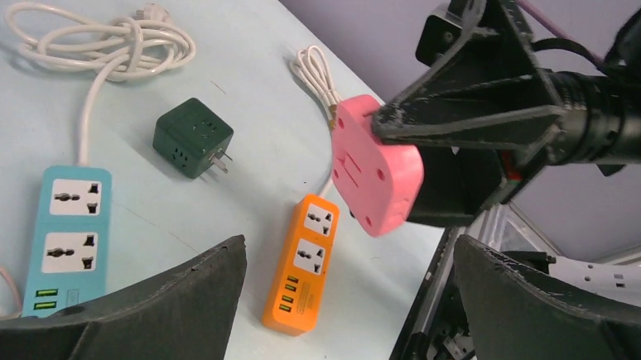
[request] Is `depth(the pink plug) - depth(the orange power strip)` positive or negative?
[reply] negative
[request] Stretching a string straight from the camera to each, which of the pink plug or the orange power strip needs more string?
[reply] the orange power strip
[request] Should a hand pushing the orange power strip toward the gripper rest on its right side, camera's view?
[reply] no
